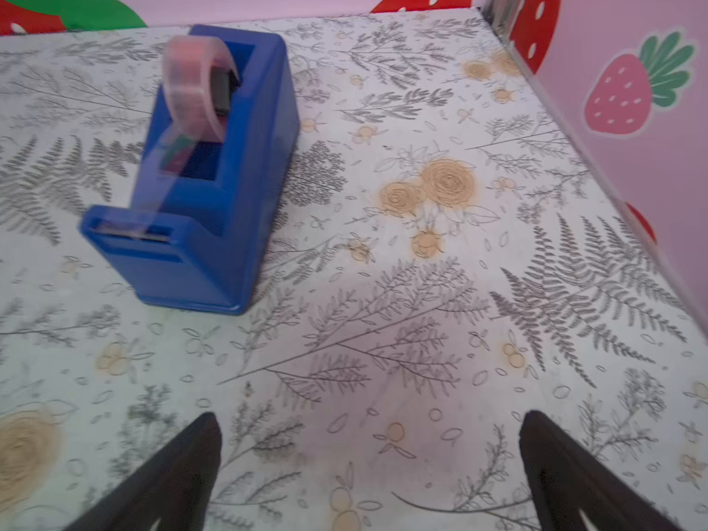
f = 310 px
Q: distance between point column 184, row 309 and the dispenser at column 216, row 178? Round it.
roughly 8 centimetres

Determine the distance from point column 523, row 382 to point column 113, row 7. Round it.
roughly 47 centimetres

Could you estimate how far point column 592, row 225 is from the camera? Round it.
roughly 22 centimetres

Checking: how far is point column 34, row 107 from point column 592, row 225? Round it.
roughly 45 centimetres

How much more depth does point column 34, row 107 have than the dispenser at column 216, row 178? Round it.
roughly 10 centimetres

Guess how far point column 113, row 7 is from the lens. Round it.
roughly 31 centimetres

What depth would a depth sensor at the camera report for point column 184, row 309? Round it.
roughly 19 centimetres

